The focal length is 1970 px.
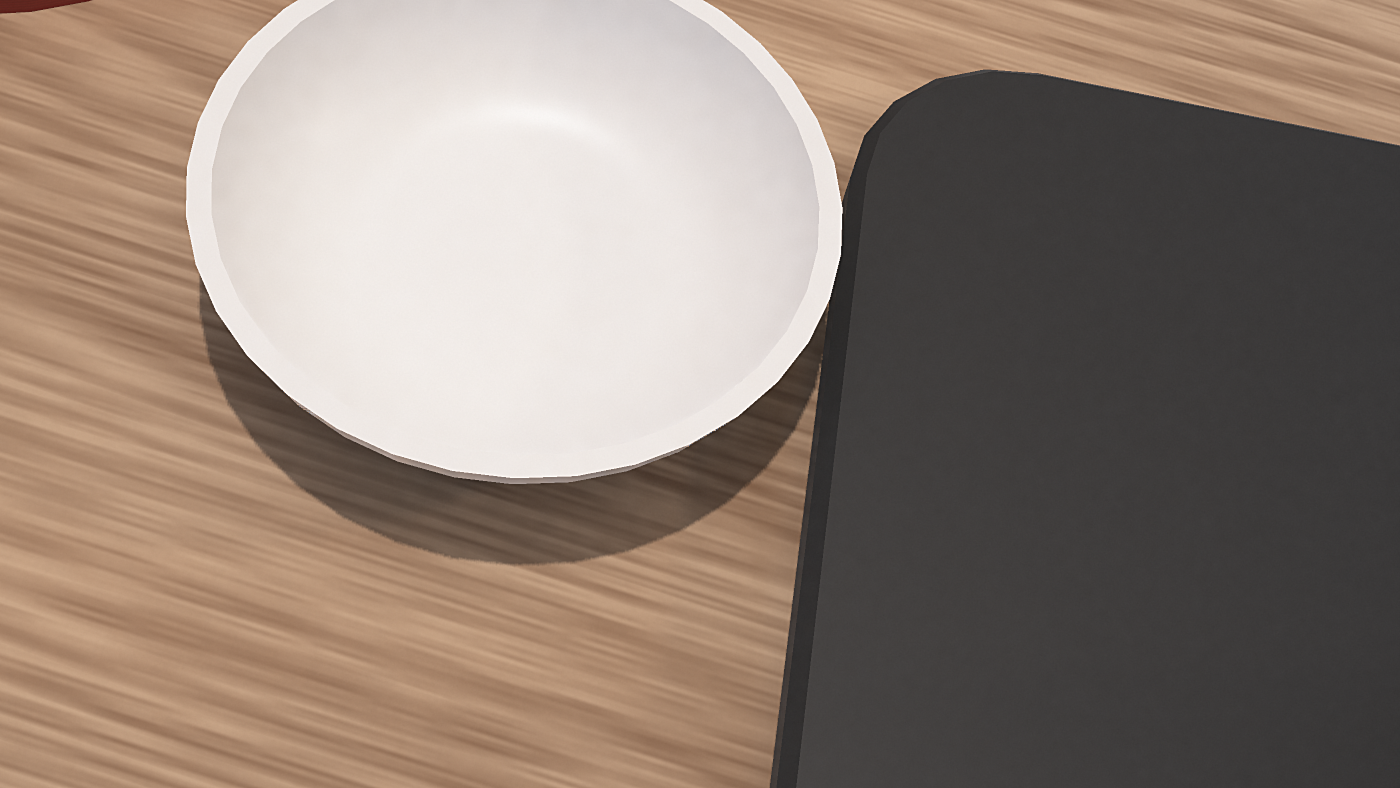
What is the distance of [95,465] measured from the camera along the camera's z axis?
24.3 centimetres

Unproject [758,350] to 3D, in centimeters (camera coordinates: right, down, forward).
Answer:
(0.7, -0.5, 24.7)

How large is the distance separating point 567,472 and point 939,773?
2.18 inches

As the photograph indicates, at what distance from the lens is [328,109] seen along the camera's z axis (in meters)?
0.263

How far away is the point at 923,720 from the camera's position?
231 millimetres

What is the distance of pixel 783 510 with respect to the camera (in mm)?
253

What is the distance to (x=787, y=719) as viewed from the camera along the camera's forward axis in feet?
0.755

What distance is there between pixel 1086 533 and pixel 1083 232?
0.046 metres

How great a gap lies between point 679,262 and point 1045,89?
2.39 inches

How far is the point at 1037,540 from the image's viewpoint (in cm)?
24.5

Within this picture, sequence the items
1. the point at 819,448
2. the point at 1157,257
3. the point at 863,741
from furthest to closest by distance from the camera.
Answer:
the point at 1157,257, the point at 819,448, the point at 863,741

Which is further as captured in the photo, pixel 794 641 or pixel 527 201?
pixel 527 201

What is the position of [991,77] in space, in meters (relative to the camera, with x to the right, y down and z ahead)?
(0.042, -0.045, 0.282)

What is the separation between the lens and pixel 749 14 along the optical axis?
29.5cm

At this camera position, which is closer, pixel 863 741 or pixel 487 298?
pixel 863 741

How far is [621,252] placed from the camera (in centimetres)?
26.5

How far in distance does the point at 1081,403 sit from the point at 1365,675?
4.8 centimetres

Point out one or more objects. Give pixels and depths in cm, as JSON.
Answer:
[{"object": "bowl", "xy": [514, 226], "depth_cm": 26.5}]
